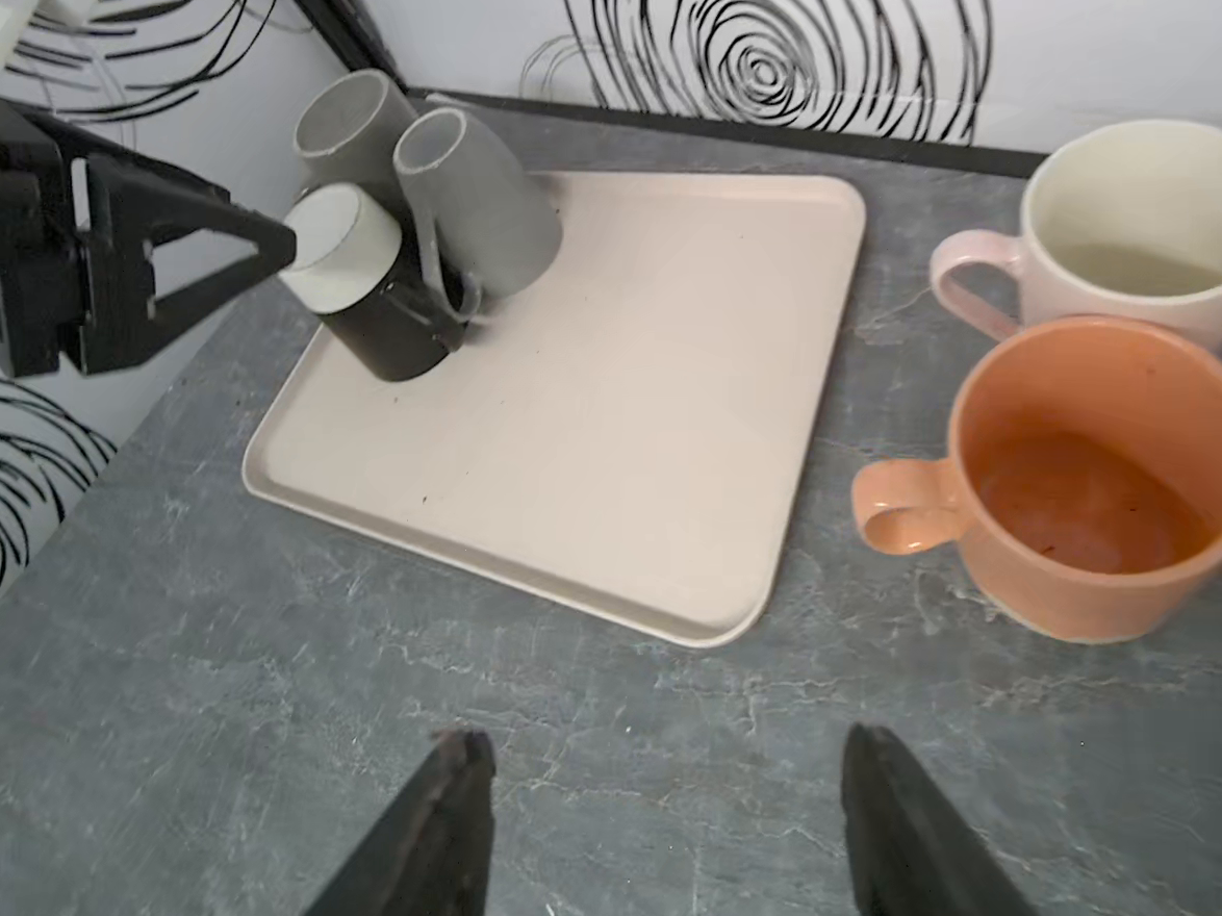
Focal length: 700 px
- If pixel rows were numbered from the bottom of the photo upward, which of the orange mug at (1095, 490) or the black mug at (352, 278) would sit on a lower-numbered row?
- the orange mug
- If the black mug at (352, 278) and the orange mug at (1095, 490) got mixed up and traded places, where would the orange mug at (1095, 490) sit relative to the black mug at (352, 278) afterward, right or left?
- left
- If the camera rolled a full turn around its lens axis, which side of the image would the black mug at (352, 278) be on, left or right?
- left
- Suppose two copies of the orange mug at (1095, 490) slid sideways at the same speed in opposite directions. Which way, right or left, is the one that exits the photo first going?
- right
